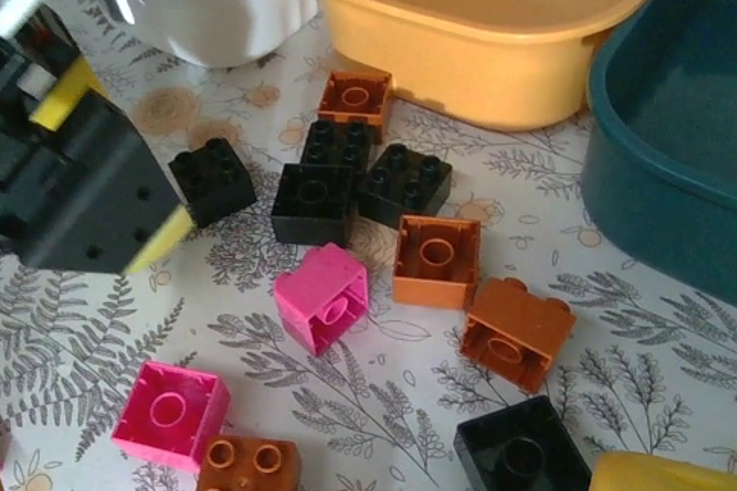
The pink lego at [321, 298] reaches the orange-brown brick at [249, 474] after moving, by the camera's directions, 2.5 centimetres to the left, 5.8 centimetres down and 2.0 centimetres back.
Horizontally, the gripper falls on this side of the teal tray at [676, 183] in the photo: left
Horizontal move in the image needed to bring the orange-brown brick at [249, 474] to the flower-printed table cover at [662, 374]: right.
The vertical direction in the image that takes the gripper toward the teal tray at [676, 183] is up.
